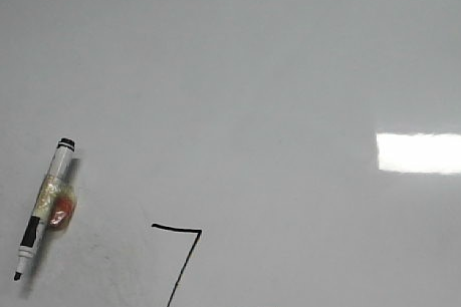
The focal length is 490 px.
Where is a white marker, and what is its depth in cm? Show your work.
Position in the image: (53, 181)
Edge pixels: (14, 278), (70, 140)
Size in pixels = √((70 − 14)² + (278 − 140)²) = 149 px
Actual size ≈ 13.8 cm
Distance = focal length × actual size / size in pixels = 490 × 13.8 / 149 = 45.4 cm
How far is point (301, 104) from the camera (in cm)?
41.7
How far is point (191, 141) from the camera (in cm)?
44.5
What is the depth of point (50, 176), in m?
0.460
